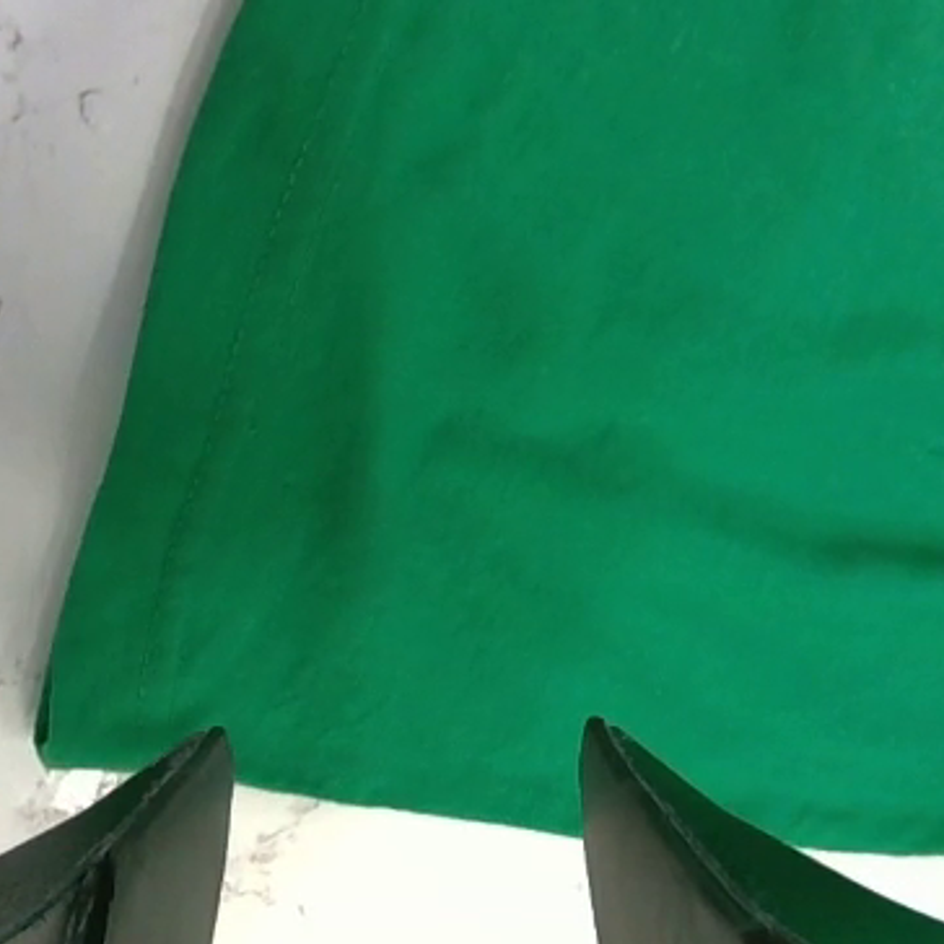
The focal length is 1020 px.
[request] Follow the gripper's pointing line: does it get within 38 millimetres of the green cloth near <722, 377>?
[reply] No.
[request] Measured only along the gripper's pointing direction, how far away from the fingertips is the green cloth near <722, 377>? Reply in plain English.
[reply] 82 millimetres forward.
